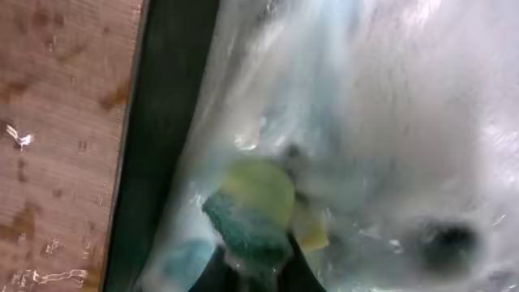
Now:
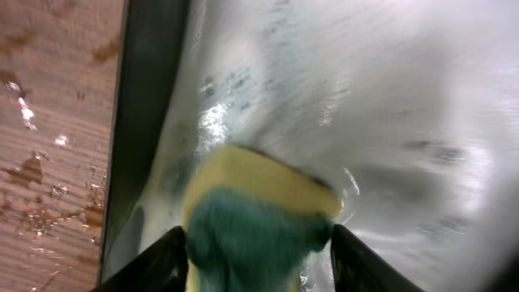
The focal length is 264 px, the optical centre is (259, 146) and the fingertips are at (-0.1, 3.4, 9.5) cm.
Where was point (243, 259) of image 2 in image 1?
out of view
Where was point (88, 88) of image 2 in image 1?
[91, 136]
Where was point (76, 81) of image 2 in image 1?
[79, 129]
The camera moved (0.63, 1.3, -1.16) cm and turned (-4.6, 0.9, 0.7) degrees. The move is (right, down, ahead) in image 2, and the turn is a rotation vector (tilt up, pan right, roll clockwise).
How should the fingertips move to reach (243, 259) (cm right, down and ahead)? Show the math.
In image 1: out of view, so can't triangulate
Estimated depth ≈ 8.3 cm
Right of the camera = (x − centre x) × depth / focal length = (243 − 259) × 8.3 / 264 = -0.5 cm
Down from the camera = (y − centre y) × depth / focal length = (259 − 146) × 8.3 / 264 = 3.6 cm
From the fingertips = (right, down, depth) − fingertips = (-0.5, 3.6, 8.3) − (-0.1, 3.4, 9.5) = (-0.4, 0.2, -1.2) cm
Between the fingers? yes
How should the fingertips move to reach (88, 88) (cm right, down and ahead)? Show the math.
In image 1: (91, 136)
Lens distortion: small
Without the rotation = (91, 136) rotated by (4.6, -0.9, -0.7) degrees = (84, 117)
Parallax in y = 117 − 88 = 29 px
Pixels from centre = 117 − 146 = -29 px
Depth = (focal length × move down − pixels from centre × move ahead) / parallax = (264 × 1.3 − (-29) × (-1.16)) / 29 = (343.2 − 33.64) / 29 = 309.56 / 29 = 10.7 cm
Right of the camera = (x − centre x) × depth / focal length = (88 − 259) × 10.7 / 264 = -6.9 cm
Down from the camera = (y − centre y) × depth / focal length = (88 − 146) × 10.7 / 264 = -2.4 cm
From the fingertips = (right, down, depth) − fingertips = (-6.9, -2.4, 10.7) − (-0.1, 3.4, 9.5) = (-6.8, -5.8, 1.2) cm
Between the fingers? no
